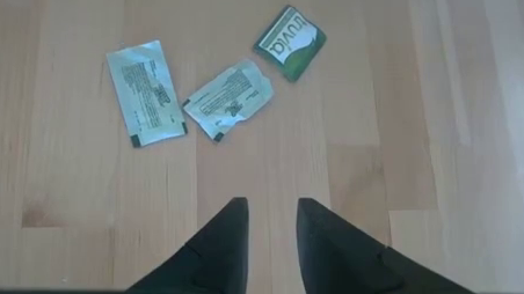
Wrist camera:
1. Determine whether the green Truvia sachet seen at (290, 43) is narrower than 5.8 cm.
yes
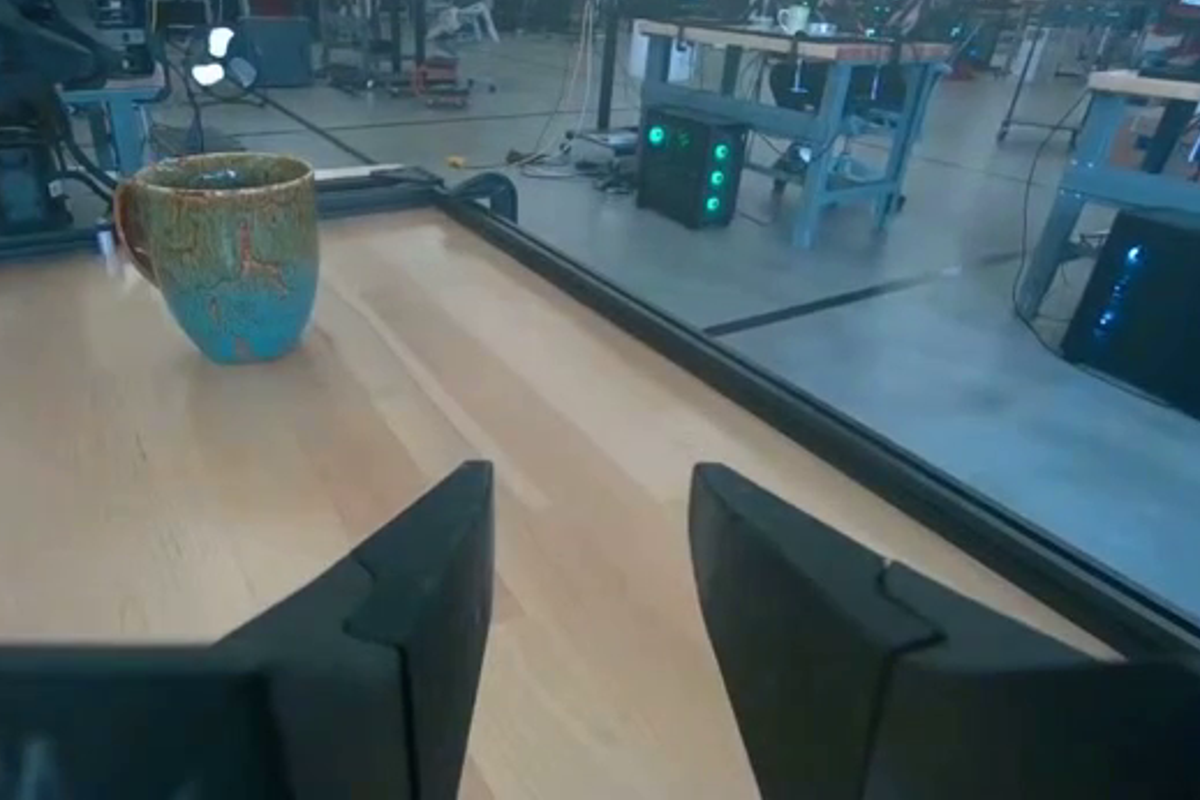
2. Determine whether the mug seen at (211, 211) is narrower than 20 cm.
yes
